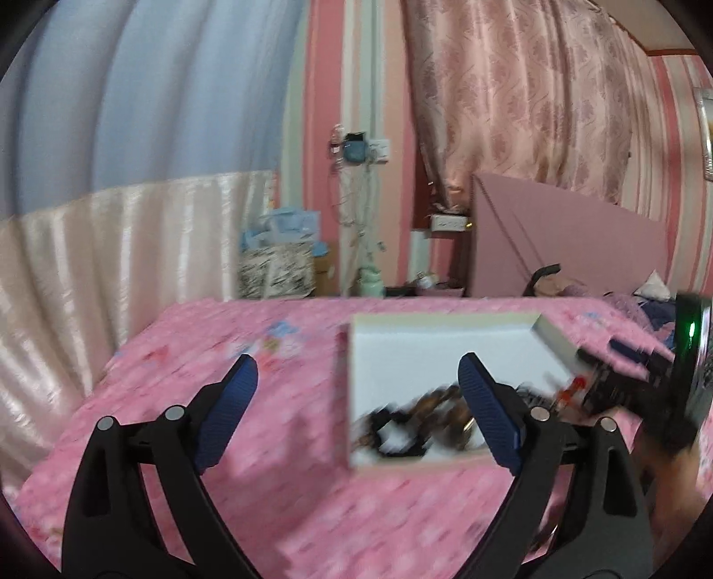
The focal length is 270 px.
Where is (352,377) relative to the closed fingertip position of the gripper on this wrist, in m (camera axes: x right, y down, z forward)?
(-0.003, 0.060, 0.140)

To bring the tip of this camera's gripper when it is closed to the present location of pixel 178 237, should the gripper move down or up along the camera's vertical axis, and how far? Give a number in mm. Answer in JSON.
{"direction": "up", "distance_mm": 127}

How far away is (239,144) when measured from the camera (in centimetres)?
48.5

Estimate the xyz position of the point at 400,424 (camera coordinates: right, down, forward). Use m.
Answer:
(0.043, 0.136, 0.240)

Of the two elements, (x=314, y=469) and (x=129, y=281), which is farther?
(x=129, y=281)

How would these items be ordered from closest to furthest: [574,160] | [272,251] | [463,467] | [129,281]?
1. [463,467]
2. [129,281]
3. [272,251]
4. [574,160]

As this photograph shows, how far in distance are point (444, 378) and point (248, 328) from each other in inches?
11.29

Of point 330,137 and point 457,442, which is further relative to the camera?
point 330,137

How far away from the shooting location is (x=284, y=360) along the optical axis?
332mm

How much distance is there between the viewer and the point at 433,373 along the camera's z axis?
32.4cm

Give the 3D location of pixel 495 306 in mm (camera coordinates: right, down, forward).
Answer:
(264, 41, 473)

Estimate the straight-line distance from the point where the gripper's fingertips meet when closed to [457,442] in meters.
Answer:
0.162

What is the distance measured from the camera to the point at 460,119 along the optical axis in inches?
35.08

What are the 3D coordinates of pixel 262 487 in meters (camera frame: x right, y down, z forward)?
(-0.078, 0.170, 0.174)

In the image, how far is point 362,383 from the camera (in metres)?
0.306

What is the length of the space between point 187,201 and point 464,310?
0.561 m

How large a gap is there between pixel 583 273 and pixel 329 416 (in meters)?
1.433

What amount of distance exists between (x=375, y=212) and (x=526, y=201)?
662 millimetres

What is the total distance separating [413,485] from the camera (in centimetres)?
18.4

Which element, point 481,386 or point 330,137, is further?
point 330,137

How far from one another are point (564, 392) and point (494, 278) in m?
0.844

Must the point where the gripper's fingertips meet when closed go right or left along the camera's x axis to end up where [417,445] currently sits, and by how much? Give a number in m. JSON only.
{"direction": "right", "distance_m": 0.057}

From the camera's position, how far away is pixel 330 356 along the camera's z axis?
1.144 feet

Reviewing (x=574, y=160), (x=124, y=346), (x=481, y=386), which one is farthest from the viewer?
(x=574, y=160)

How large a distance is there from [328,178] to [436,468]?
1017 mm

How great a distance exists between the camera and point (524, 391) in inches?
10.39

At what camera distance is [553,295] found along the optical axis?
934 mm
